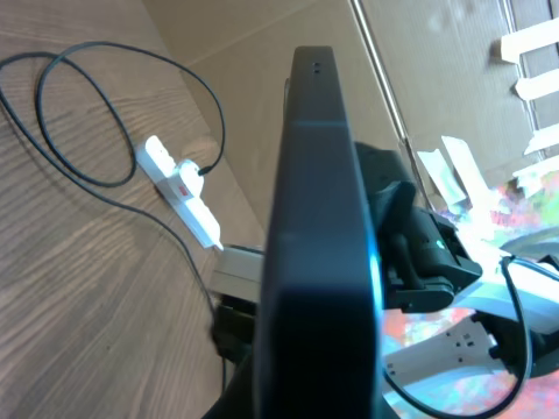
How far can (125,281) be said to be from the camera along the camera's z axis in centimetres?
43.4

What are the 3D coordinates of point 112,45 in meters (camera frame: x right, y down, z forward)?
(-0.280, -0.274, 0.638)

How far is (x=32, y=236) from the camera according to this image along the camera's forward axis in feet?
1.12

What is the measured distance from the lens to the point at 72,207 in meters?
0.40

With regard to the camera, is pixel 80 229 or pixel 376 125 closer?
pixel 80 229

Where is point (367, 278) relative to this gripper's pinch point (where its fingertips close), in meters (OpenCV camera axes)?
(0.009, -0.025, -0.048)

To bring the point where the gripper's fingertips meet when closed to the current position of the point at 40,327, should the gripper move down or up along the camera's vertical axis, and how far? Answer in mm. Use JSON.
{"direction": "down", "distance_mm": 64}

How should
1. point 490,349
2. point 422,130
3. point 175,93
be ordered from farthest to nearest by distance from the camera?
point 422,130
point 175,93
point 490,349

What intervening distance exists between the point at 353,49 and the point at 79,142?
25.92 inches

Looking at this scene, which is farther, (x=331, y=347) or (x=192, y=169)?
(x=192, y=169)

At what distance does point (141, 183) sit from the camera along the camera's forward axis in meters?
0.55

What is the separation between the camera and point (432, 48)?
86.3cm

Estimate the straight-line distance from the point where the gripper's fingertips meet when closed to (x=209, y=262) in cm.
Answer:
57.5

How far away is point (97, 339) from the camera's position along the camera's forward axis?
0.36 m

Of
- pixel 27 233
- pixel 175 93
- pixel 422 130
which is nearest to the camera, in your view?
pixel 27 233

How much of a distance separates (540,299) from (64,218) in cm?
49.3

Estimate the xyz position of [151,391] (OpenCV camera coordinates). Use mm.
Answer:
(-135, 194, 404)

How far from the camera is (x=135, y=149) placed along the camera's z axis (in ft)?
1.88

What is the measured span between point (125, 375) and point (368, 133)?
76.8 cm

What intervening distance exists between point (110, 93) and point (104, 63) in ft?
0.19

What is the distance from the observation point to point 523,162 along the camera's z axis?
94.2cm

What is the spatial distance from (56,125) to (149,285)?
8.45 inches

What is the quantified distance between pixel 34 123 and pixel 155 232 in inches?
7.84

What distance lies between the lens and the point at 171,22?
2.906 feet

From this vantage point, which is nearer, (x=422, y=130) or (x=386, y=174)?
(x=386, y=174)

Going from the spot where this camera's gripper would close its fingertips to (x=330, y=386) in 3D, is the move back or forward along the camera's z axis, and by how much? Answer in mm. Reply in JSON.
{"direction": "back", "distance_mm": 48}

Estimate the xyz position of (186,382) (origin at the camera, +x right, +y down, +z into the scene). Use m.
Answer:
(-0.113, 0.212, 0.465)
